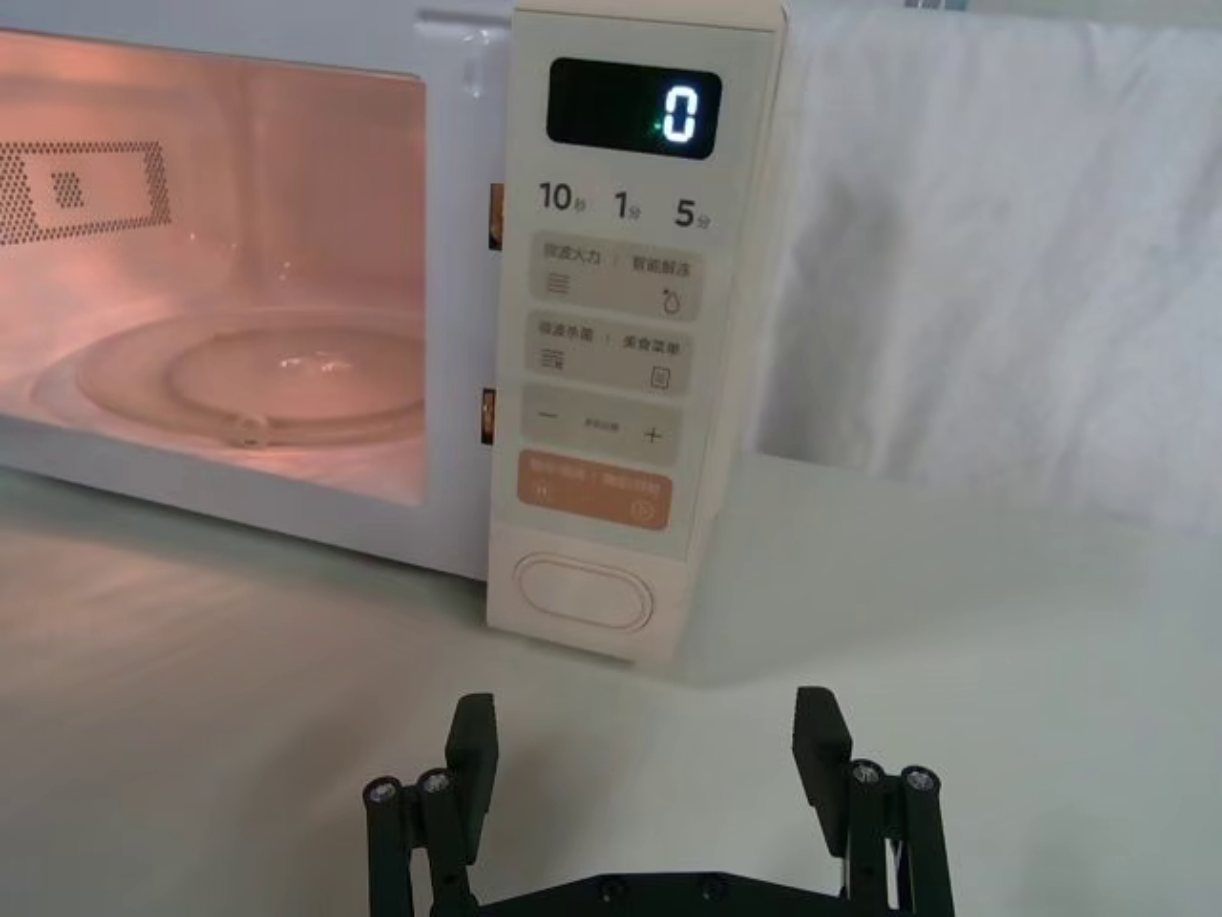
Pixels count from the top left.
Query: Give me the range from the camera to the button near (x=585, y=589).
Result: 11.9 inches
